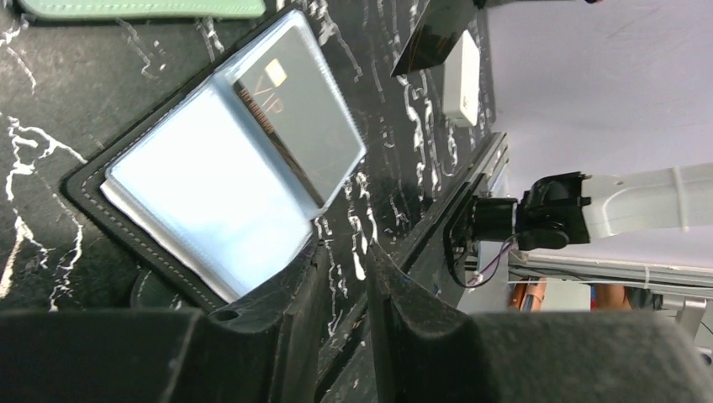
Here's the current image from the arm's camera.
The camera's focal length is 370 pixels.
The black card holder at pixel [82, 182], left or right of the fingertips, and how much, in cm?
left: 8.9
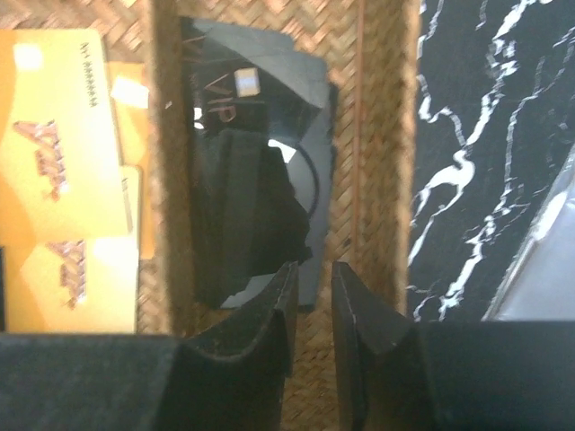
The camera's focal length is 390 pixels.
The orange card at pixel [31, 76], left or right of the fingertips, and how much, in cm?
left: 11.2
